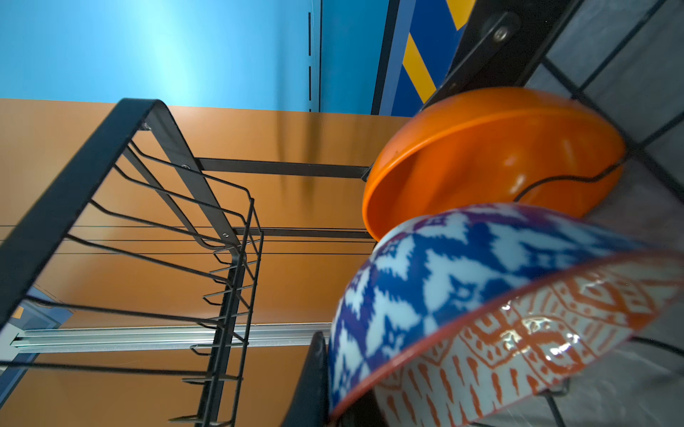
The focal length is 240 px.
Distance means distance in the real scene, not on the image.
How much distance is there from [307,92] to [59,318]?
0.850m

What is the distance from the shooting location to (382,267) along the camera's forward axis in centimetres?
6.9

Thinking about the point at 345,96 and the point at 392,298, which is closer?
the point at 392,298

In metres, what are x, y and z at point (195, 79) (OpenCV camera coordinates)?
(-0.153, -0.133, 0.267)

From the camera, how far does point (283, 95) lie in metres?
0.281

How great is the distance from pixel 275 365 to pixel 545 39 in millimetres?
775

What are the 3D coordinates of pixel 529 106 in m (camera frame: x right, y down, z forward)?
(0.066, -0.032, 0.081)

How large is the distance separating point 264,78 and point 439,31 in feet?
0.621

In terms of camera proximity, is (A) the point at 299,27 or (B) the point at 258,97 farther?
(B) the point at 258,97

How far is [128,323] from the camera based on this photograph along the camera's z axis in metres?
0.656

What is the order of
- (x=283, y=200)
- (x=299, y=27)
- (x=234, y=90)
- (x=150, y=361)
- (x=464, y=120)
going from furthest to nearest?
(x=150, y=361)
(x=283, y=200)
(x=234, y=90)
(x=299, y=27)
(x=464, y=120)

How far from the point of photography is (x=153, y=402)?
590 millimetres

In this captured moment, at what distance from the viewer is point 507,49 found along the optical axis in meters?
0.124

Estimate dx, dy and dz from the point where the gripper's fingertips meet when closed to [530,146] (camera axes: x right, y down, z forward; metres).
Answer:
(0.096, -0.078, 0.020)

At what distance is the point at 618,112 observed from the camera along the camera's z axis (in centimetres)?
11.3

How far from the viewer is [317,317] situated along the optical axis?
68.7 cm

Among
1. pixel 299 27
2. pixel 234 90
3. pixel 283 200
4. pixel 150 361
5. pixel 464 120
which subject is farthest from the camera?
pixel 150 361

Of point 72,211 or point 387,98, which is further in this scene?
point 387,98

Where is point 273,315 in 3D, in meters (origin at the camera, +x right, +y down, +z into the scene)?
(-0.166, 0.282, 0.665)

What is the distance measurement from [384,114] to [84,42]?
0.322 meters

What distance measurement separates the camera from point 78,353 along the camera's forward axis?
25.55 inches

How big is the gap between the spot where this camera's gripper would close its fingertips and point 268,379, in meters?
0.685

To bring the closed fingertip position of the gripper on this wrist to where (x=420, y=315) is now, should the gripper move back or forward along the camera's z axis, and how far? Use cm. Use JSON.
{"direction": "back", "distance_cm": 4.3}

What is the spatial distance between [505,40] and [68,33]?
373mm

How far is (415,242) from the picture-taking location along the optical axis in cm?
6.7

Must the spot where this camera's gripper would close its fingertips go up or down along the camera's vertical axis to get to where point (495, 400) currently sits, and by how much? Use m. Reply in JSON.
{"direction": "down", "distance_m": 0.036}

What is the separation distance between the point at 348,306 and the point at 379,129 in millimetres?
277
